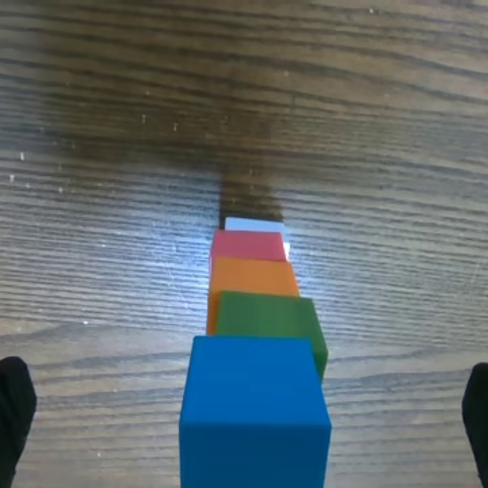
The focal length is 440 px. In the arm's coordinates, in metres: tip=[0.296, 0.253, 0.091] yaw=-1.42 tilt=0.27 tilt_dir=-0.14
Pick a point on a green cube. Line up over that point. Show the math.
Green cube: at (255, 316)
Going straight down, the gripper lands at: (250, 380)
Gap right in the picture ≈ 0.001 m
Gap up in the picture ≈ 0.005 m
Picture right, in the arm's axes = (cos(yaw), sin(yaw)) = (cos(-1.42), sin(-1.42)) = (0.150, -0.989)
Picture up, in the arm's axes = (-sin(yaw), cos(yaw)) = (0.989, 0.150)
Move = gap right × picture right + gap up × picture up = 0.001 × (0.150, -0.989) + 0.005 × (0.989, 0.150) = (0.005, 0.000) m
Target = tip + move = (0.296, 0.253) + (0.005, 0.000) = (0.301, 0.253) m
Distance to move = √(0.005² + 0.000²) = 0.005 m
Lined up before the move (within 0.02 m)? 0.005 < 0.02, so yes
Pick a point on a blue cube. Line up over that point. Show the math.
Blue cube: at (255, 427)
Going straight down, the gripper lands at: (250, 380)
Gap right in the picture ≈ 0.000 m
Gap up in the picture ≈ 0.001 m
Picture right, in the arm's axes = (cos(yaw), sin(yaw)) = (cos(-1.42), sin(-1.42)) = (0.150, -0.989)
Picture up, in the arm's axes = (-sin(yaw), cos(yaw)) = (0.989, 0.150)
Move = gap right × picture right + gap up × picture up = 0.000 × (0.150, -0.989) + 0.001 × (0.989, 0.150) = (0.001, 0.000) m
Target = tip + move = (0.296, 0.253) + (0.001, 0.000) = (0.297, 0.253) m
Distance to move = √(0.001² + 0.000²) = 0.001 m
Lined up before the move (within 0.02 m)? 0.001 < 0.02, so yes
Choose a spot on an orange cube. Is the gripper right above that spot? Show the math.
Orange cube: at (240, 275)
Going straight down, the gripper lands at: (250, 380)
Gap right in the picture ≈ -0.003 m
Gap up in the picture ≈ 0.009 m
Picture right, in the arm's axes = (cos(yaw), sin(yaw)) = (cos(-1.42), sin(-1.42)) = (0.150, -0.989)
Picture up, in the arm's axes = (-sin(yaw), cos(yaw)) = (0.989, 0.150)
Move = gap right × picture right + gap up × picture up = -0.003 × (0.150, -0.989) + 0.009 × (0.989, 0.150) = (0.008, 0.004) m
Target = tip + move = (0.296, 0.253) + (0.008, 0.004) = (0.304, 0.257) m
Distance to move = √(0.008² + 0.004²) = 0.009 m
Lined up (within 0.02 m)? 0.009 < 0.02, so yes
